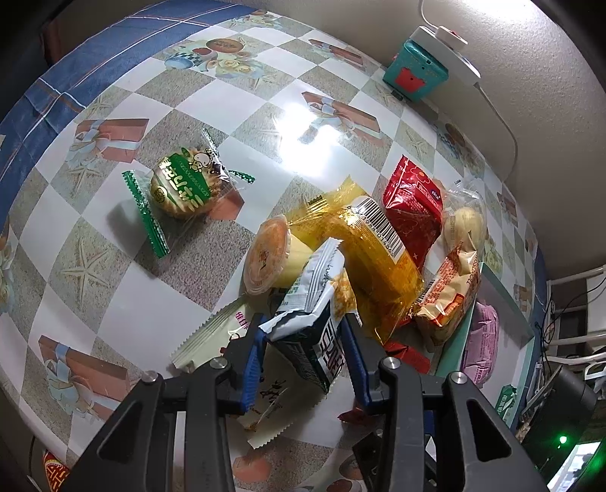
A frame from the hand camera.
The distance between the camera and the spot at pixel (270, 278) comes out to 12.2 cm.
The real-world distance between the white-and-dark packet at (314, 333) and the spot at pixel (185, 266) is approximately 9.7 cm.
The spot at pixel (185, 266) has a depth from the camera of 14.0 cm.
From where the picture was taken, the white-and-dark packet at (314, 333) is about 9.7 cm away.
As far as I can tell, the spot at pixel (255, 301) is 14.1 cm from the camera.
